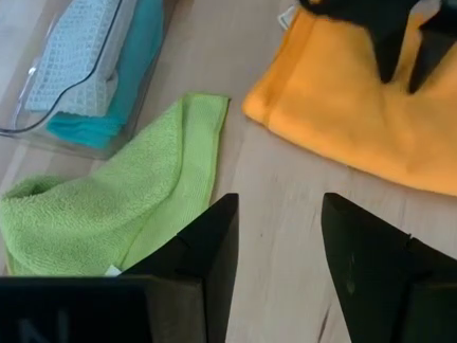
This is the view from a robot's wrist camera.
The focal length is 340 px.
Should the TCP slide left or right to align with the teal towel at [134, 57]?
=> left
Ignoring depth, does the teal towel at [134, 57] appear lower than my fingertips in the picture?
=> no
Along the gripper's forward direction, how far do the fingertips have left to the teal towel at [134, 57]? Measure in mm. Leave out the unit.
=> 227
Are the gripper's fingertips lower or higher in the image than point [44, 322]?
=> higher
